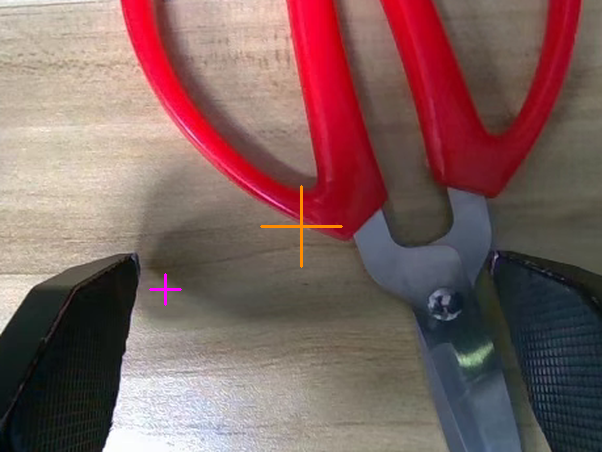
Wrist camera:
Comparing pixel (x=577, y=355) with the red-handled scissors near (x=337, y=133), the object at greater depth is the red-handled scissors near (x=337, y=133).
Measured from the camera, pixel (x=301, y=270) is 10.7cm away.
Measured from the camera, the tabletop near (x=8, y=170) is 10.7cm away.
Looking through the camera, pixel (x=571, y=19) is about 10.3cm away.
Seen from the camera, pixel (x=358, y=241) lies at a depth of 10.3cm.
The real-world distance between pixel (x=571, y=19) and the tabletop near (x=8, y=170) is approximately 11.9cm.
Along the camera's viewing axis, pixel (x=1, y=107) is 10.8cm out.
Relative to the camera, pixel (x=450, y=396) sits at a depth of 9.6cm.
